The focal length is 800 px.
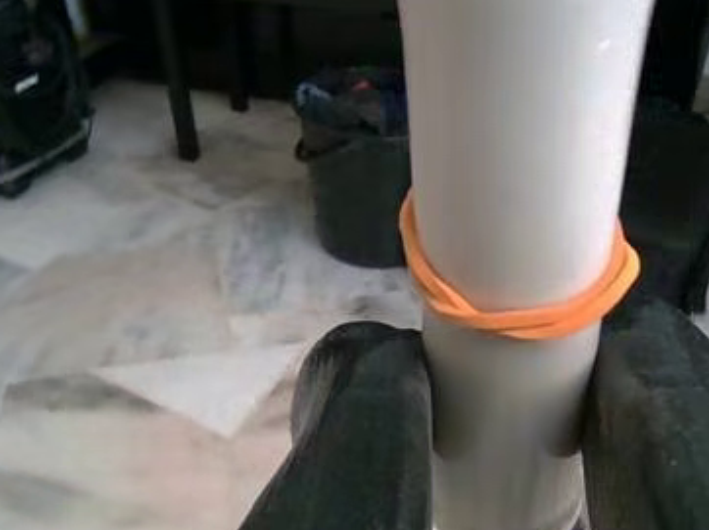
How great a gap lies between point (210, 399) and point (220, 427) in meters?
0.053

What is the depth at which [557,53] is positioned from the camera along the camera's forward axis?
62 mm

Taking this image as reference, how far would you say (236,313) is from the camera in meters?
1.252

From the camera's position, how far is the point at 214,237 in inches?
55.92

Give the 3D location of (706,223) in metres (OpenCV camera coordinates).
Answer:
(0.478, -0.057, 1.044)

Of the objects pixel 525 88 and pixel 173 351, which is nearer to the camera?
pixel 525 88

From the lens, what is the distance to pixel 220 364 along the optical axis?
1162 millimetres

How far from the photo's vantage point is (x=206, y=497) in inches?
38.33

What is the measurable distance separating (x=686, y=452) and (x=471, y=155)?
31 millimetres

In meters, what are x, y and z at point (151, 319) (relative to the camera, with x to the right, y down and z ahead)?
(-0.301, 0.084, 1.245)

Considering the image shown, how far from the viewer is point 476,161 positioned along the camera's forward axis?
68 millimetres

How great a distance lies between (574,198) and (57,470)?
41.40 inches

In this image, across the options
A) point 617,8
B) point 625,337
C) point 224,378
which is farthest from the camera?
point 224,378

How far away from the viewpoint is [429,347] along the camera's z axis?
0.284ft

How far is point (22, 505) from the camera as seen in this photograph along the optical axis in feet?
3.200

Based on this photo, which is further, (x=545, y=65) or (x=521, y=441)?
(x=521, y=441)

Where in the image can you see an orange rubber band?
[519,321]

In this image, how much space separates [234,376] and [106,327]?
22.4cm
